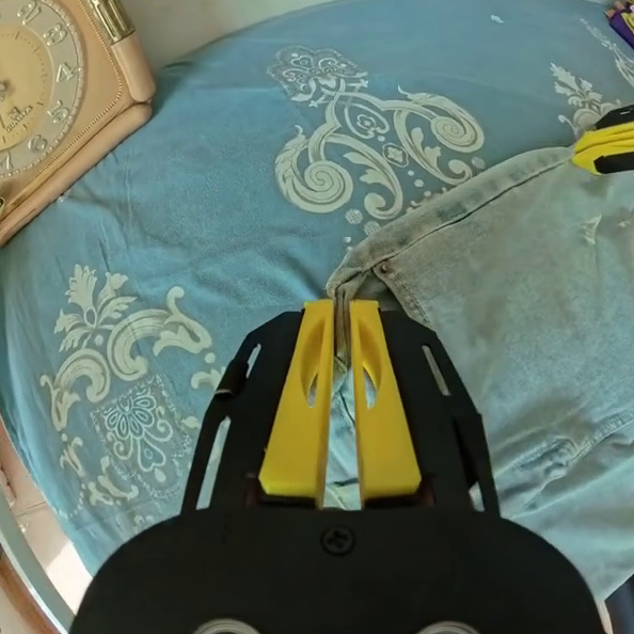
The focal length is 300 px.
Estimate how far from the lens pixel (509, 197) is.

approx. 24.7 cm

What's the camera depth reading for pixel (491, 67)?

approx. 26.3 cm

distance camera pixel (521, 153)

approx. 24.9 cm

